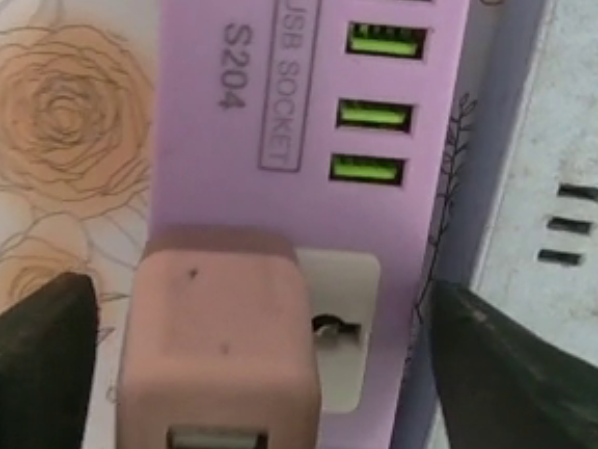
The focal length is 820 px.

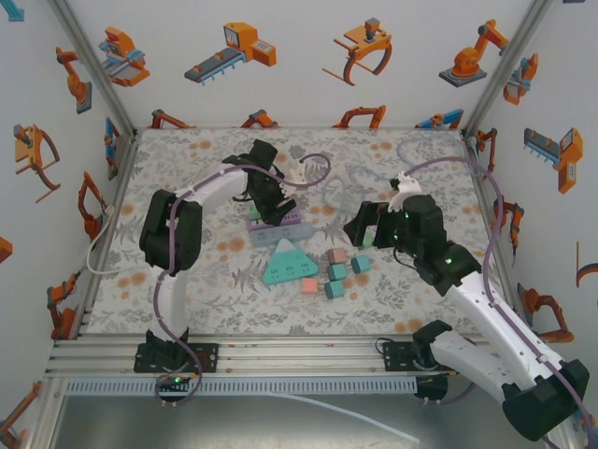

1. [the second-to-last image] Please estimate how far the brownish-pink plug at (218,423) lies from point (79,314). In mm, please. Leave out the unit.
46
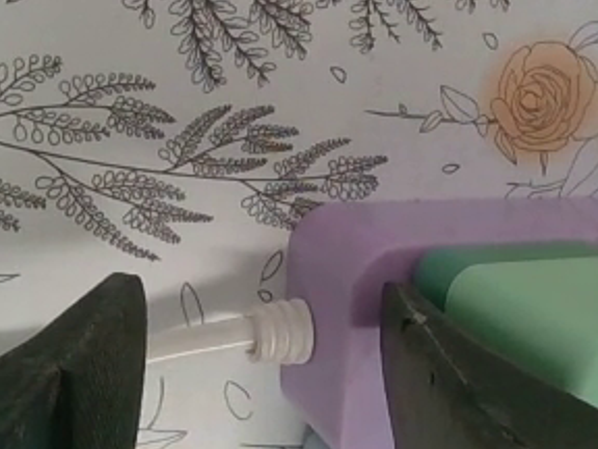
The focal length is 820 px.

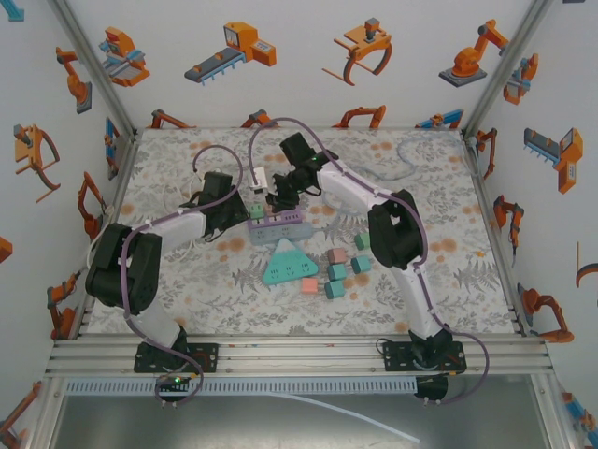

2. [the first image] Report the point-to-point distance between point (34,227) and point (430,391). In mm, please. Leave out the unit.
88
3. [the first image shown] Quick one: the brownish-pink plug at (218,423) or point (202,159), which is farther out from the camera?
point (202,159)
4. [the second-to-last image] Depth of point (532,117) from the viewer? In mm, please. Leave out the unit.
194
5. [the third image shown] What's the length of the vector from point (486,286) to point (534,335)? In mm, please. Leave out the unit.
14
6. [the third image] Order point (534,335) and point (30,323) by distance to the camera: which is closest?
point (534,335)
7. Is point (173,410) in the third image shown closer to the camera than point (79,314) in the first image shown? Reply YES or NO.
NO
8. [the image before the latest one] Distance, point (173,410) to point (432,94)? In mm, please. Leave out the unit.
90
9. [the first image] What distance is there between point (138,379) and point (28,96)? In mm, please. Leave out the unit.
83
